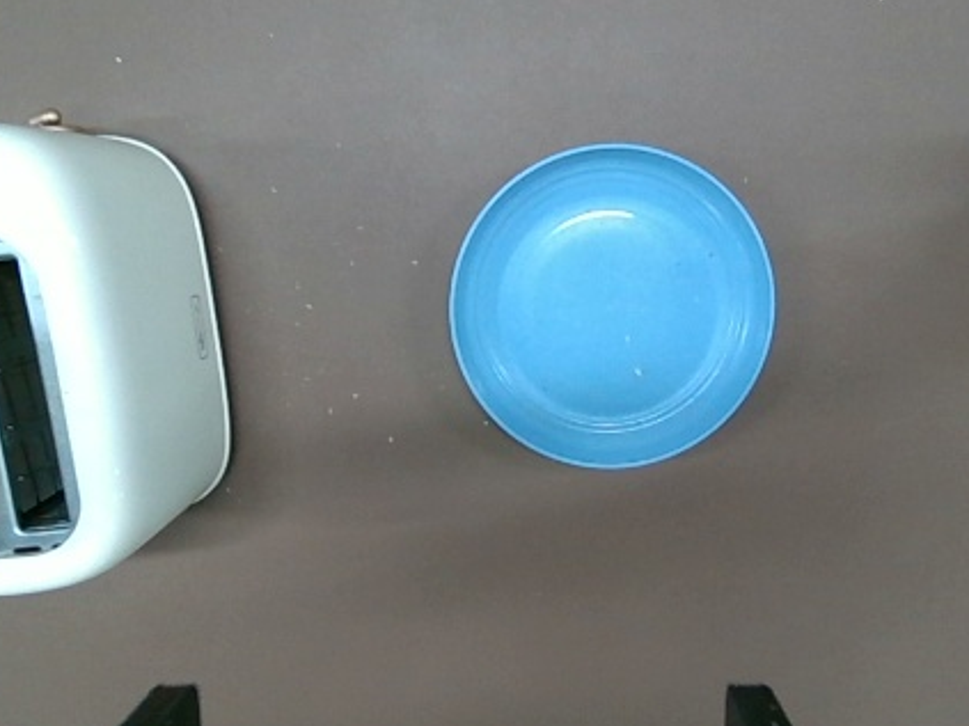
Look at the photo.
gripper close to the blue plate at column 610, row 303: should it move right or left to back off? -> left
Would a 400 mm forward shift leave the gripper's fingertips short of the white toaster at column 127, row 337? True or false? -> false
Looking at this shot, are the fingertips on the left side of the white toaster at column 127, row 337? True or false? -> false
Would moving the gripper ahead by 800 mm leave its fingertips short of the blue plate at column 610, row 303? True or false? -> false
